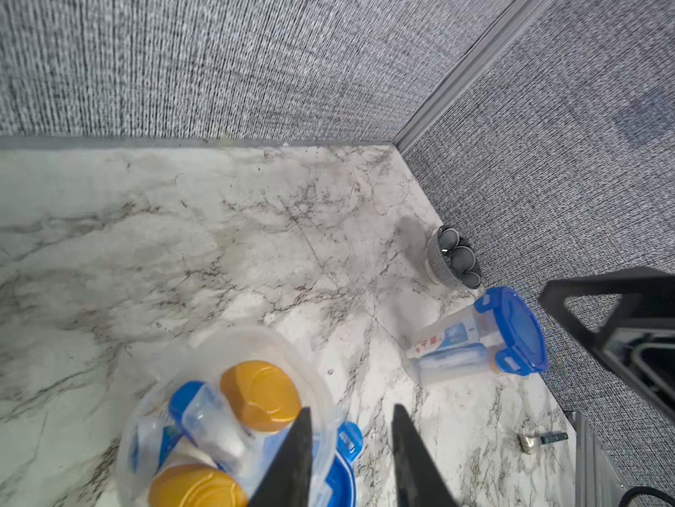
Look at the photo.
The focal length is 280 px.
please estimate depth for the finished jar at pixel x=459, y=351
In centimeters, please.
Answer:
30.7 cm
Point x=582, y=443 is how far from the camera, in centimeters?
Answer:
55.4 cm
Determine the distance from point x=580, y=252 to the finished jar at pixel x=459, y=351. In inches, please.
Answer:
17.1 in
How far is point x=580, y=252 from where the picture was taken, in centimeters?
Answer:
54.6 cm
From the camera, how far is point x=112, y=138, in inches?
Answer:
11.5 in
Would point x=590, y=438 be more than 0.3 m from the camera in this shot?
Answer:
Yes
